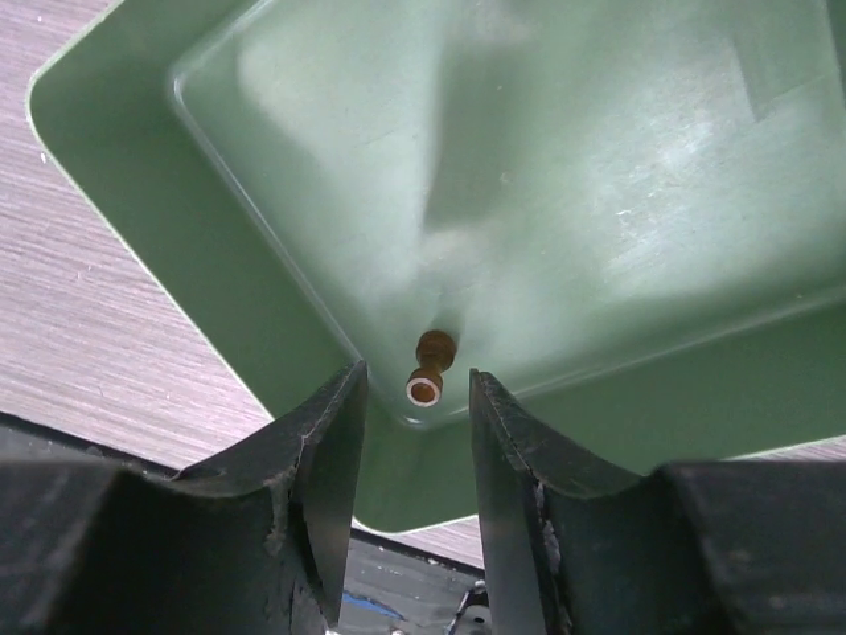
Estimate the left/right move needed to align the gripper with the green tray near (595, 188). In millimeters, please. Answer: Right: 60 mm.
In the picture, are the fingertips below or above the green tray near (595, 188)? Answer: Below.
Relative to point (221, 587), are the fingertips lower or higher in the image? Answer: Higher.
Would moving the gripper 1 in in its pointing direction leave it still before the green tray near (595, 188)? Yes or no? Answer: Yes.
